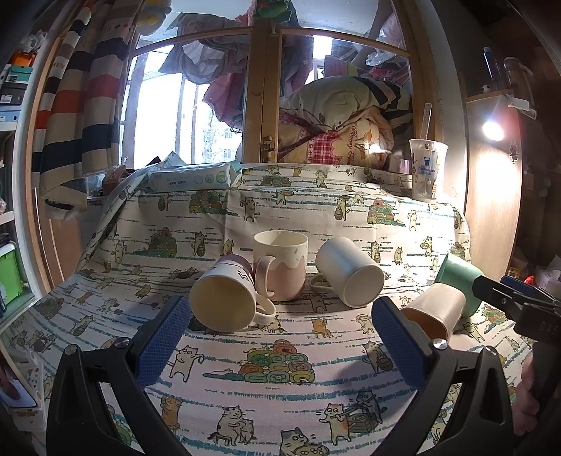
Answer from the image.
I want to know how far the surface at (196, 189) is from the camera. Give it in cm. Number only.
43

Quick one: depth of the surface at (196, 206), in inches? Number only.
17

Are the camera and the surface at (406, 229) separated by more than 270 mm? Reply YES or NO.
YES

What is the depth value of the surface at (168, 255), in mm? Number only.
426

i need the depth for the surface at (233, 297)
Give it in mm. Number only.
231

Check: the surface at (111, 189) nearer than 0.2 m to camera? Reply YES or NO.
NO

